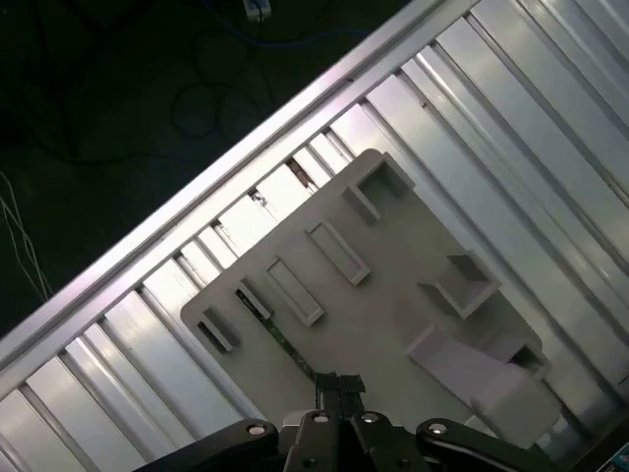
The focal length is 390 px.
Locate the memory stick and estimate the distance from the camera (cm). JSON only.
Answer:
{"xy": [274, 334], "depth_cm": 30.0}

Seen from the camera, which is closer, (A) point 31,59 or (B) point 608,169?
(B) point 608,169

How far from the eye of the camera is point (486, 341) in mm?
305

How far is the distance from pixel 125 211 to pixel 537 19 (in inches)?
43.03

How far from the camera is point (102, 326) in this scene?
1.025ft

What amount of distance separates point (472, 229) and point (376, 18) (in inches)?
42.82

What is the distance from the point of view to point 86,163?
113.6 cm

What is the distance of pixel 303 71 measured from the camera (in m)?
1.161

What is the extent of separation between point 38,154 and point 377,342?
48.74 inches

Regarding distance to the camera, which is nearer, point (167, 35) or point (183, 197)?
point (183, 197)

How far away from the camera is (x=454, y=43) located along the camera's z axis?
329mm

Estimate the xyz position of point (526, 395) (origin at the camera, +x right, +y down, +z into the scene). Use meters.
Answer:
(0.096, 0.069, 0.173)

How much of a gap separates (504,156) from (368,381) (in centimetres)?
21.8

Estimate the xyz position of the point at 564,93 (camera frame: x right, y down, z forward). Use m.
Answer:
(0.216, -0.127, 0.330)

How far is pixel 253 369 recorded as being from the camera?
305 millimetres

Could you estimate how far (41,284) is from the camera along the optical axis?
1119mm

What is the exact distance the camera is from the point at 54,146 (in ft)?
3.726
